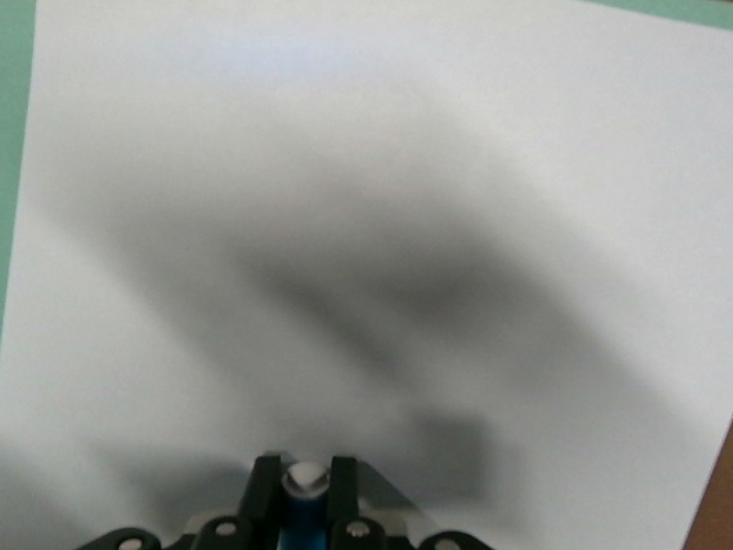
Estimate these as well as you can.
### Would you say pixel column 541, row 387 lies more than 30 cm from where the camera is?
no

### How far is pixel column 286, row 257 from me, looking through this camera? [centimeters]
15.0 cm

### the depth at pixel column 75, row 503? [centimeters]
16.5 cm

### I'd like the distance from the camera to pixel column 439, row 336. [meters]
0.151 m

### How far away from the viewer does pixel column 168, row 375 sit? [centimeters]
15.7 cm

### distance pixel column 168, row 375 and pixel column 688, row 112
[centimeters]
15.8 cm

